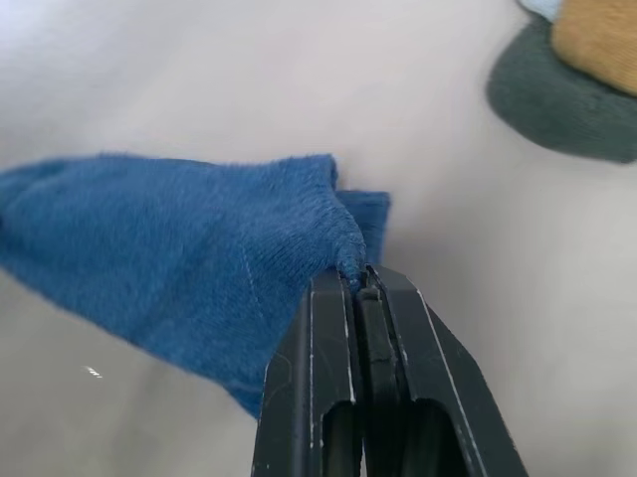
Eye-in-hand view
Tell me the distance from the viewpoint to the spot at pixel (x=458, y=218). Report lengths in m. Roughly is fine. 0.15
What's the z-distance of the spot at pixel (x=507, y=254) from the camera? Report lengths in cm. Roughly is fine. 14
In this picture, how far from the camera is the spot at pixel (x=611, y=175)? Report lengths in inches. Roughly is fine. 6
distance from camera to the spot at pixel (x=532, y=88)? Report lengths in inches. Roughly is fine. 6
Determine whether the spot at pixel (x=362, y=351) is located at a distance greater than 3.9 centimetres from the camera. yes
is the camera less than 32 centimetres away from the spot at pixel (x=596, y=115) yes
